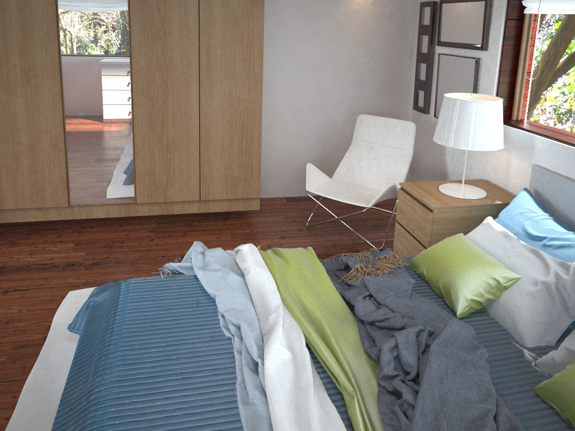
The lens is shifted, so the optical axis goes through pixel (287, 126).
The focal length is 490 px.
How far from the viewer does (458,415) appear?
1368mm

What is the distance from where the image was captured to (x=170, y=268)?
2.39 m

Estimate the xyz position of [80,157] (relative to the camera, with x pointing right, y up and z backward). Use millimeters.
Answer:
(-1390, -211, -3290)

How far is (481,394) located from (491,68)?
225 cm

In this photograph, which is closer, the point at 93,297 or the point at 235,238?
the point at 93,297

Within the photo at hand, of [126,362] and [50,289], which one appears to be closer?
[126,362]

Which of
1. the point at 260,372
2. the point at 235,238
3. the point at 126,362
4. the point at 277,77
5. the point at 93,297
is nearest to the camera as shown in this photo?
the point at 260,372

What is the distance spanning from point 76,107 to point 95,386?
201 centimetres

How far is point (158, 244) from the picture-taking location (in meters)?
3.31

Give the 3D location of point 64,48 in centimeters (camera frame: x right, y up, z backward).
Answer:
(-143, 50, -313)

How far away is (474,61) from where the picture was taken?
10.9ft

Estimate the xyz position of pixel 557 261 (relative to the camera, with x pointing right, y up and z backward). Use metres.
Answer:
(1.14, -0.57, -2.08)

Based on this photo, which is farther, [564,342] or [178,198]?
[178,198]

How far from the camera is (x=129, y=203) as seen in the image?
3446 millimetres

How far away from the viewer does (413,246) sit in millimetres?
2951

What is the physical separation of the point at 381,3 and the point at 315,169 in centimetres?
154

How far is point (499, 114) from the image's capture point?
2.77 metres

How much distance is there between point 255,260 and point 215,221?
4.93 feet

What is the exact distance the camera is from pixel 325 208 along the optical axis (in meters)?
3.45

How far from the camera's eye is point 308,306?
77.7 inches

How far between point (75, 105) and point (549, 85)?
2961mm

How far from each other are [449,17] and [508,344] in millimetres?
2425

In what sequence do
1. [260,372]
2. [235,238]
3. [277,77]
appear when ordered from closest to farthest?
[260,372] → [235,238] → [277,77]
